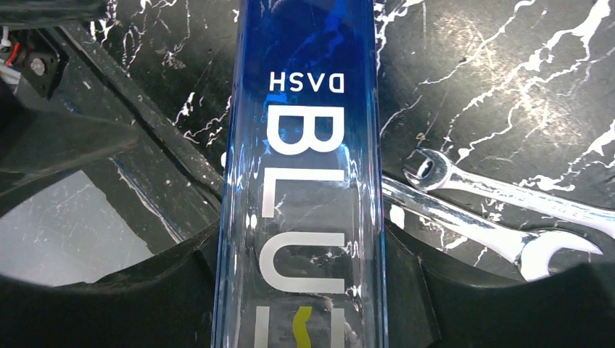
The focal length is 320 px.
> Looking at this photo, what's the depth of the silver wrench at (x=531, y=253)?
Approx. 8.7 inches.
